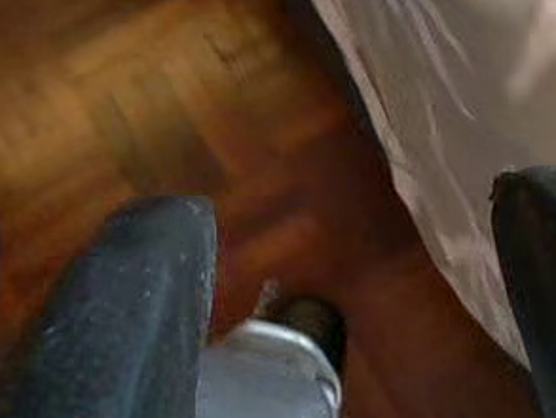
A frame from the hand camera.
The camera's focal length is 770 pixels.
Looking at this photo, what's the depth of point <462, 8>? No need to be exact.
27 centimetres.
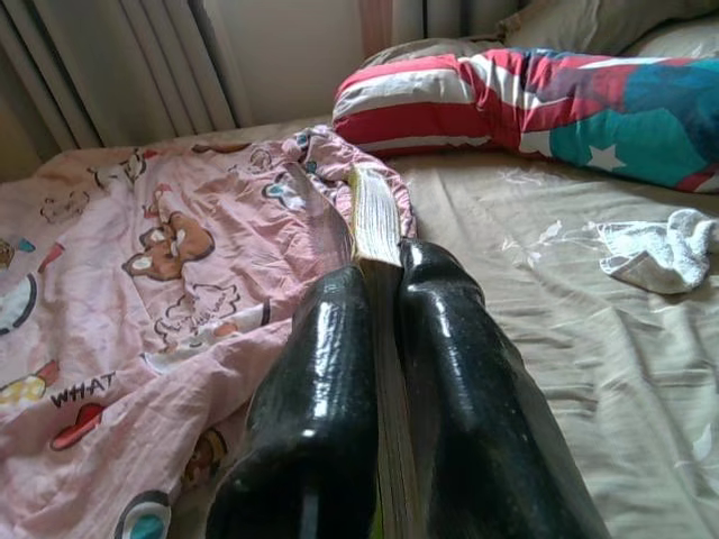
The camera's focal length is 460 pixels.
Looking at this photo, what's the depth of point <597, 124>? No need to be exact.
79 centimetres.
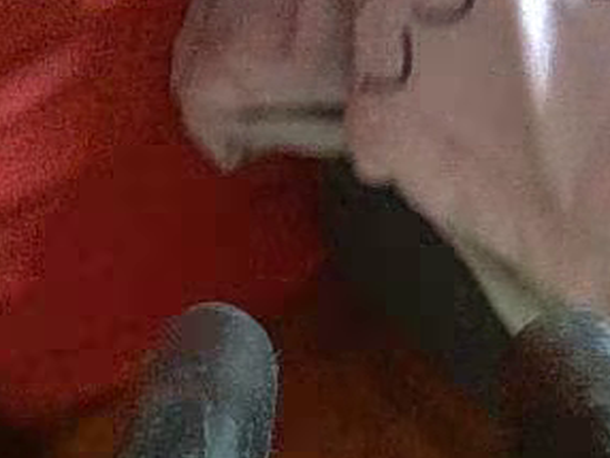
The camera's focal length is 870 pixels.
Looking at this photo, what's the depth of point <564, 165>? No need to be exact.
34 centimetres.
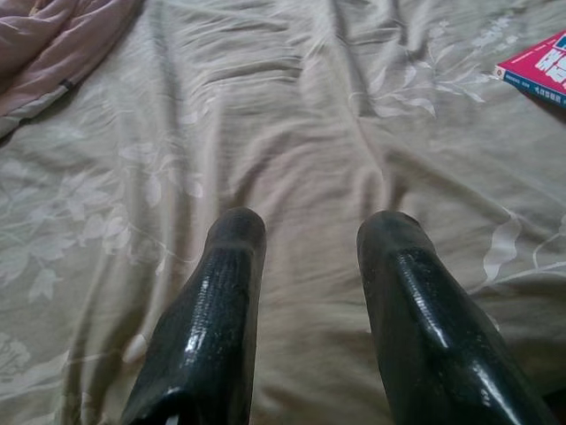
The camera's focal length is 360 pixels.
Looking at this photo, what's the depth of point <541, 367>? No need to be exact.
26 centimetres.
